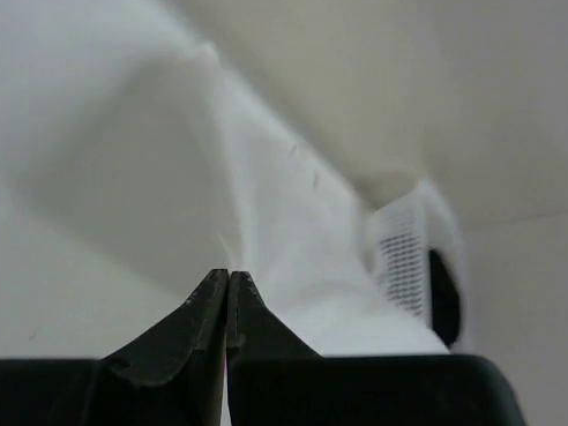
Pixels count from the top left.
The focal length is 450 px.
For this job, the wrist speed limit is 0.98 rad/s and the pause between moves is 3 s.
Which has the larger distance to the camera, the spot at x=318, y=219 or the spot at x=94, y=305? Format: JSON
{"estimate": "spot at x=318, y=219"}
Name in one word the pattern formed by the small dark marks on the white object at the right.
Grid
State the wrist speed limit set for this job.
0.98 rad/s
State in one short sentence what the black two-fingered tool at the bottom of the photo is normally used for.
It is used to grasp and move objects.
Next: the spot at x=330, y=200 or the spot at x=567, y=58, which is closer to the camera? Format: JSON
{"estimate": "spot at x=567, y=58"}
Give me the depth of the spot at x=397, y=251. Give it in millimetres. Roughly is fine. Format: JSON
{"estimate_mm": 761}
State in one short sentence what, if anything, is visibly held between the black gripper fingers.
Nothing is visibly held between the gripper fingers.
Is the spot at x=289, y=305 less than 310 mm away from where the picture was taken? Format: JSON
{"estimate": false}
